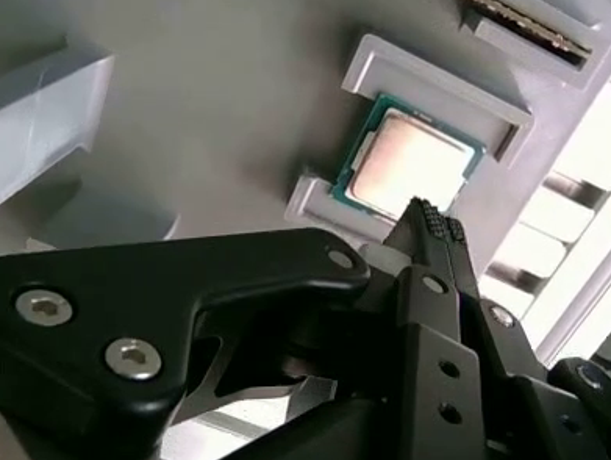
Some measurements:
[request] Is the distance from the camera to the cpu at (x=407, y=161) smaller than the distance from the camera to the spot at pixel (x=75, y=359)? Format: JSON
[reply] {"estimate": false}
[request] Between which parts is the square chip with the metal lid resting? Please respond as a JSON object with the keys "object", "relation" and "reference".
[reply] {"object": "square chip with metal lid", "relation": "between", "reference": "grey raised holders"}
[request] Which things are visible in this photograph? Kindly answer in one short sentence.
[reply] A black gripper, a computer processor, and a grey fixture with raised holders are visible.
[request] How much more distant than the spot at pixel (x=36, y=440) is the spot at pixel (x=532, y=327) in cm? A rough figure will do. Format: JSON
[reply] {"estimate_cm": 16}
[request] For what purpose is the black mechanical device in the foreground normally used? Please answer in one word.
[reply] Gripping
